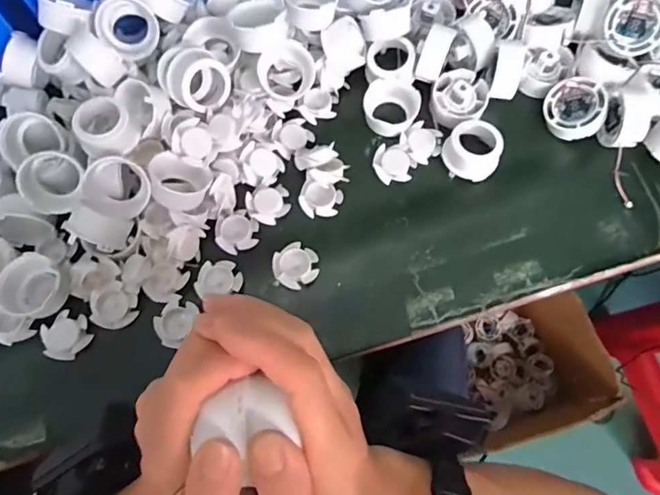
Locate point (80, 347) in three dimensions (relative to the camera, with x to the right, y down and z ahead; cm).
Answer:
(-21.5, 8.6, 42.5)

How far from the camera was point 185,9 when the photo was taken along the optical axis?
48.3 centimetres

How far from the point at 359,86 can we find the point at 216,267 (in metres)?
0.237

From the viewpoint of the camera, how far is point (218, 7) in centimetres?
48.4

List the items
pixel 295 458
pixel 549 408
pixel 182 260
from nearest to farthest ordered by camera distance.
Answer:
pixel 295 458, pixel 182 260, pixel 549 408

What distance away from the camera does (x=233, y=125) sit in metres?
0.442

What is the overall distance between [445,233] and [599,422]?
84.3cm

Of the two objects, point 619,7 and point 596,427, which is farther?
point 596,427

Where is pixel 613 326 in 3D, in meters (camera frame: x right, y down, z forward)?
(0.628, 0.174, 1.098)

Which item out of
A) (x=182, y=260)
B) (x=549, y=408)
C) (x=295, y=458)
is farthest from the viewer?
(x=549, y=408)

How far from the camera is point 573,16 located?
0.495 m

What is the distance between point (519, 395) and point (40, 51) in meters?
1.014

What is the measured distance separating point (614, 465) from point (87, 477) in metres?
1.136

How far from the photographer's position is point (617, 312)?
3.682 feet

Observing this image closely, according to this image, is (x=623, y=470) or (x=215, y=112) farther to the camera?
(x=623, y=470)

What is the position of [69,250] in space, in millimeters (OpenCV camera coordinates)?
(-238, 3, 451)

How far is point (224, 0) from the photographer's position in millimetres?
481

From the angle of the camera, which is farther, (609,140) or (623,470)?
(623,470)

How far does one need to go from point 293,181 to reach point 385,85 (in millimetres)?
134

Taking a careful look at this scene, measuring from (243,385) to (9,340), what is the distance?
1.054ft

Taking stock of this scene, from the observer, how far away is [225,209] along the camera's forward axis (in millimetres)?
451

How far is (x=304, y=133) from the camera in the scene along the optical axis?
0.489 meters

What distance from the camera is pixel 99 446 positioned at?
0.287m
